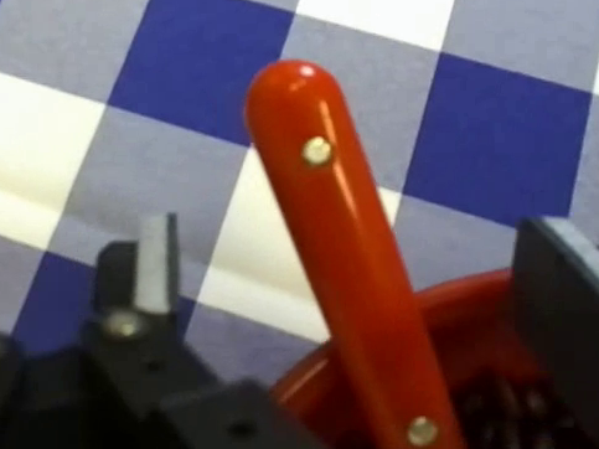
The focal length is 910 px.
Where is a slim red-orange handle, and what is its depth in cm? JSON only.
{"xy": [295, 111], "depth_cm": 15.1}
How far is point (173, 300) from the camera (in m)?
0.132
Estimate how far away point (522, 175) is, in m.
0.233
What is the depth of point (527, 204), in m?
0.230
